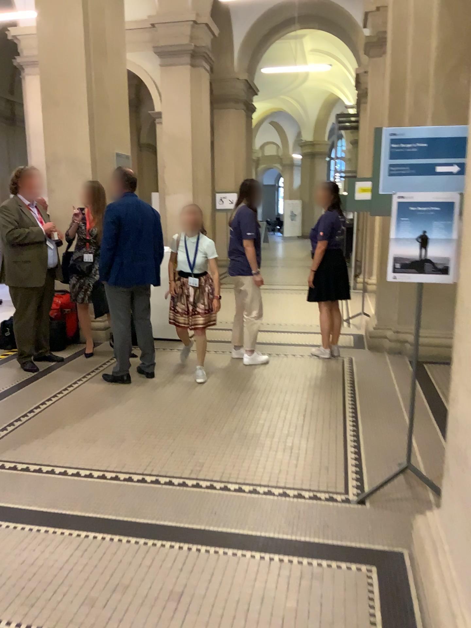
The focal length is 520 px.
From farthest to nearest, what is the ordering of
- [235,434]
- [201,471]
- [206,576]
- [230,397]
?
1. [230,397]
2. [235,434]
3. [201,471]
4. [206,576]

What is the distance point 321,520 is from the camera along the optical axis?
96.6 inches

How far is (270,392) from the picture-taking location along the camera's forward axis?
4.18 m

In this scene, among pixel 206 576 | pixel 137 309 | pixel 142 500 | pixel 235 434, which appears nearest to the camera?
pixel 206 576

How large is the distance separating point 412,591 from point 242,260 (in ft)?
10.4

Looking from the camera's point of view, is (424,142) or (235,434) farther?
(235,434)

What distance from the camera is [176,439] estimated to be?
3.34 meters

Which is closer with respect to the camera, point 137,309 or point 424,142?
point 424,142

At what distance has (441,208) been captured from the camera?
2.40m

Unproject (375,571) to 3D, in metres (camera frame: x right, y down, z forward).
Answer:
(0.57, 1.06, 2.10)

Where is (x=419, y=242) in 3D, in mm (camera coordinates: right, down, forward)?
(868, -302, 2455)

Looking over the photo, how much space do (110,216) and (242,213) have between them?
1184mm

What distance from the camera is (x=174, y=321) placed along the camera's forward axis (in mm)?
4664

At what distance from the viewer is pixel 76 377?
453cm

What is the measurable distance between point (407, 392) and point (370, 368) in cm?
62

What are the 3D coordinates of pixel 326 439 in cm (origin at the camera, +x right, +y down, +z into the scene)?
(58, 84, 332)

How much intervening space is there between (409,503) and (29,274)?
3585mm

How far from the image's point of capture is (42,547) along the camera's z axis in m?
2.28

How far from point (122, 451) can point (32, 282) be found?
2.16 meters

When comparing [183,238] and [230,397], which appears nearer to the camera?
[230,397]

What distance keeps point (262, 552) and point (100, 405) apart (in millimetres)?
2065

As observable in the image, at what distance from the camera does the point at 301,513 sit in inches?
99.1

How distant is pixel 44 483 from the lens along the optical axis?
280 centimetres
